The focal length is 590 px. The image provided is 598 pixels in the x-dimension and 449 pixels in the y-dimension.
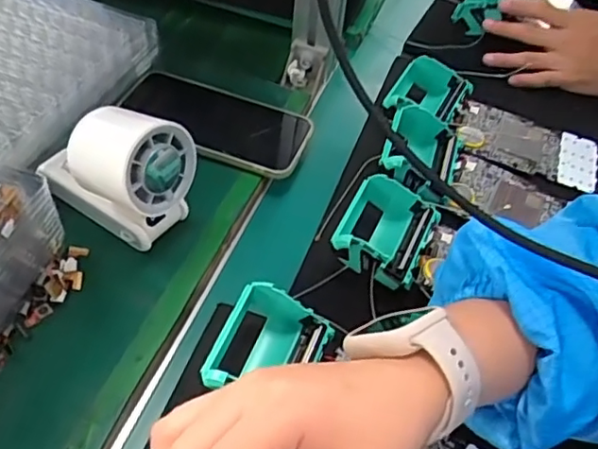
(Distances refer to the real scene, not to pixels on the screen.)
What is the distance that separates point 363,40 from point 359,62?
0.113ft

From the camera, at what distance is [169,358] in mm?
379

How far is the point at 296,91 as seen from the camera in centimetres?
56.9

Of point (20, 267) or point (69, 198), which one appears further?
point (69, 198)

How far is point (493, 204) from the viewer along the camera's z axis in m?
0.476

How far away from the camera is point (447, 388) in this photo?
0.854 feet

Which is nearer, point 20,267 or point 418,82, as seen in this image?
point 20,267

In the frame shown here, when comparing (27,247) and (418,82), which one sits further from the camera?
(418,82)

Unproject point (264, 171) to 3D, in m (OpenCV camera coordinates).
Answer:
(-0.028, -0.043, 0.474)

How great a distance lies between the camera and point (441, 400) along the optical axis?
0.850ft

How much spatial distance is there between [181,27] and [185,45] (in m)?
0.036

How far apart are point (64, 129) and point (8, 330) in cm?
19.1

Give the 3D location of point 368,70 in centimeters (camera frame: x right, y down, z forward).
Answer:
(7.5, -16.5, 62.7)

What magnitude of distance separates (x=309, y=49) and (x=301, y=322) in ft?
0.965

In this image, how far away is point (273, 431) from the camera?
8.51 inches

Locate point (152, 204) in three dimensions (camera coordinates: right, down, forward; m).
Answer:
(-0.094, -0.013, 0.378)

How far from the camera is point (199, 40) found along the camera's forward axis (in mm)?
628

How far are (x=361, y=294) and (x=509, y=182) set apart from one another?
16.9 cm

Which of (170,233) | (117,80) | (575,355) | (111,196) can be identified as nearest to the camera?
(575,355)

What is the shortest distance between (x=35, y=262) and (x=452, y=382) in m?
0.282

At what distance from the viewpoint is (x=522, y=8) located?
61.4 cm

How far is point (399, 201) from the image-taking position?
0.446m

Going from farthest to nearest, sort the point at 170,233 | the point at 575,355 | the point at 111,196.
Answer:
the point at 170,233
the point at 111,196
the point at 575,355
